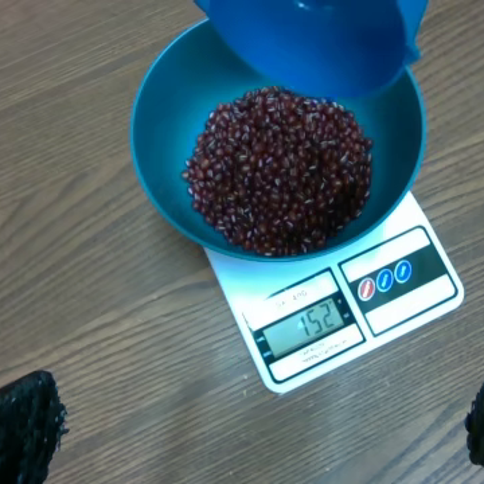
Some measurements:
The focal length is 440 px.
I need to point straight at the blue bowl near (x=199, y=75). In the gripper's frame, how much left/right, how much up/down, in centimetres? left by 5.0 and up by 4.4
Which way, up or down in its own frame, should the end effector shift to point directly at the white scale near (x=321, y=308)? down
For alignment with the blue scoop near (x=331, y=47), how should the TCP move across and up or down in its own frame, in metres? right by 0.027 and up by 0.065
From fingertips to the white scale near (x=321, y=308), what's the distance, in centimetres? 20.6
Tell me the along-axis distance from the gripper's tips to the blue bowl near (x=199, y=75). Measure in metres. 0.240
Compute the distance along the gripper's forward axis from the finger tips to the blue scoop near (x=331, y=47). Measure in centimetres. 15.1
